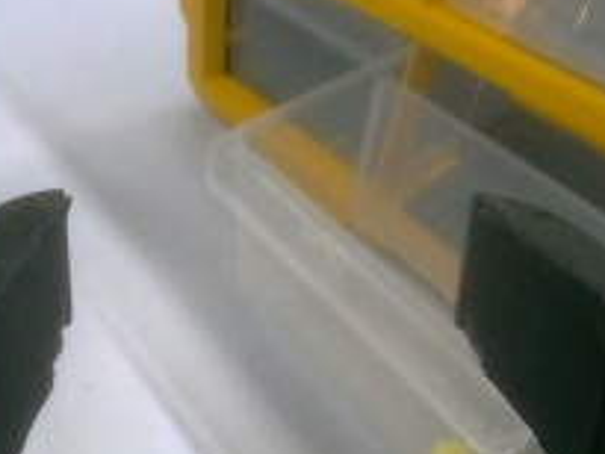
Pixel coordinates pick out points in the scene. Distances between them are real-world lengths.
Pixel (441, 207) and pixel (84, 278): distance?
155 mm
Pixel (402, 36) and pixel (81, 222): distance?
171 mm
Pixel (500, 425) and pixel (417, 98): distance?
117 mm
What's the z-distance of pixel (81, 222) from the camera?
302 mm
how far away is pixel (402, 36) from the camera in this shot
243 mm
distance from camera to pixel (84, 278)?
280 mm
